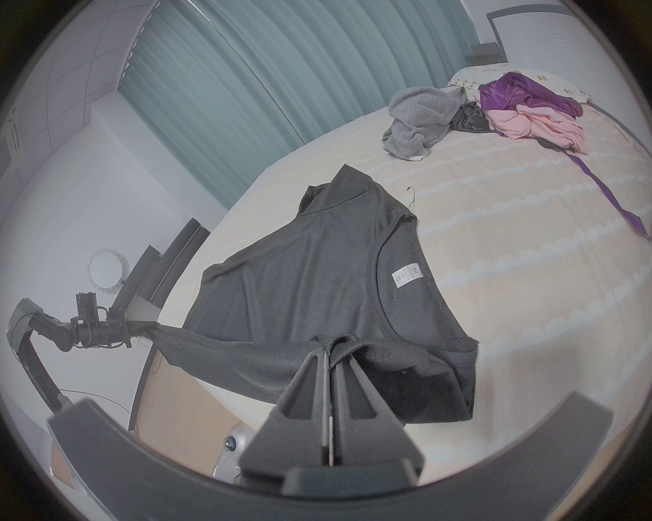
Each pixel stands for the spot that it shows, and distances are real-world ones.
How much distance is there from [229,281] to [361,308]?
0.34m

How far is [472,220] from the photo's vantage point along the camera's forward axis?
0.18m

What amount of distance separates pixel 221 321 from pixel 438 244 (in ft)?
1.29

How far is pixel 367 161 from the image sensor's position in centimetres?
41.7

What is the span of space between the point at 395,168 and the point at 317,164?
1.278 ft

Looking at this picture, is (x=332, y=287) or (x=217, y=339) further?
(x=217, y=339)

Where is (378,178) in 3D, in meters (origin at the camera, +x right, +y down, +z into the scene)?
(0.108, -0.171, 0.337)

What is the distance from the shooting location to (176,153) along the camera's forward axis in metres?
1.68

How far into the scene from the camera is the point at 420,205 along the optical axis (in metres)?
0.24

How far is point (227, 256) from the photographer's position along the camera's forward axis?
52.1 centimetres

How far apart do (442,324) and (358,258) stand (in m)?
0.13

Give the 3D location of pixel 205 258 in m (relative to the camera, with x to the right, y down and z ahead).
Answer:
(-0.528, -0.011, 0.680)

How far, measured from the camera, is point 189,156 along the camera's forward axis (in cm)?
175.5

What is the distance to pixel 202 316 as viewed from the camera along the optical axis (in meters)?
0.37

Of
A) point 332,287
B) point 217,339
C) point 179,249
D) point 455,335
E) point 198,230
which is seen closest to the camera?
point 455,335

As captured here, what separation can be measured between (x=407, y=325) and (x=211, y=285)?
50.3cm

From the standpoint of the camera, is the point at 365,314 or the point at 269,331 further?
the point at 269,331

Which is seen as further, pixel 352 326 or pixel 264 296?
pixel 264 296

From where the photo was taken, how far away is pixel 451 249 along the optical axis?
0.17 metres

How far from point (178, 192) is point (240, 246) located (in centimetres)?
235.0

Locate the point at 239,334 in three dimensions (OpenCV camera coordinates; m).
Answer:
(-0.144, 0.124, 0.264)

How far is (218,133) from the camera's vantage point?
58.17 inches

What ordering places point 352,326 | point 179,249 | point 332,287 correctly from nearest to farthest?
point 352,326 < point 332,287 < point 179,249
